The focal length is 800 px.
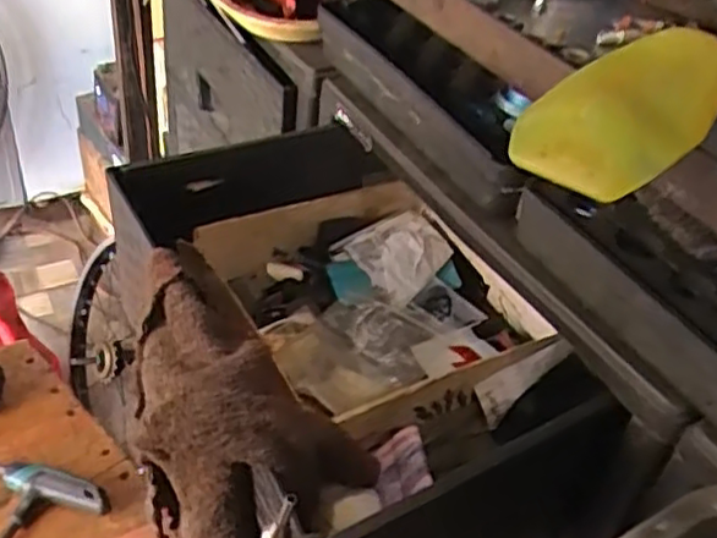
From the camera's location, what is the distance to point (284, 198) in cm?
61.4

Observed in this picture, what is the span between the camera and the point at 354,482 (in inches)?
17.12

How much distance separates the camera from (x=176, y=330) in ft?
1.443

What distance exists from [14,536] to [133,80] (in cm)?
78.4

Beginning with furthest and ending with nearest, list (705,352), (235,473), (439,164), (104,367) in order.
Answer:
(104,367) > (439,164) > (235,473) > (705,352)

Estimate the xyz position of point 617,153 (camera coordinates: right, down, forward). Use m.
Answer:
(0.088, -0.039, 0.272)

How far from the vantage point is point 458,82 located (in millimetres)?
597

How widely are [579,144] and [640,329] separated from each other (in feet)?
0.483

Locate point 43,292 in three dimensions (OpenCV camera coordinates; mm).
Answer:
(-614, 47, 1552)

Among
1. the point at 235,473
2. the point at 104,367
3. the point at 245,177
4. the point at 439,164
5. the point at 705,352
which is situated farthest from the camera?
the point at 104,367

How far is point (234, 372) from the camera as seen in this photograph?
0.390 m

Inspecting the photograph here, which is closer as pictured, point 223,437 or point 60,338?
point 223,437

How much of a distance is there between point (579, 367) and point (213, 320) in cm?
25.7

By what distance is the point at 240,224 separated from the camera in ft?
2.015

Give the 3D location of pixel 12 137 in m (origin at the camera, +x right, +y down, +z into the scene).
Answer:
(-0.660, -0.251, 1.513)

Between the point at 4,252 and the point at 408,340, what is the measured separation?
1329 millimetres

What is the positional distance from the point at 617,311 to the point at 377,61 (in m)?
0.234

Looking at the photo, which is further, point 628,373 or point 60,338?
point 60,338

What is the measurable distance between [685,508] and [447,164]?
0.249m

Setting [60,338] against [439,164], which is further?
[60,338]

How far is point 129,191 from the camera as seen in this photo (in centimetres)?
55.5

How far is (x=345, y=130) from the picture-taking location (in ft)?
1.951

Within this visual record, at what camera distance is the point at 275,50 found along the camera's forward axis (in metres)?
0.651
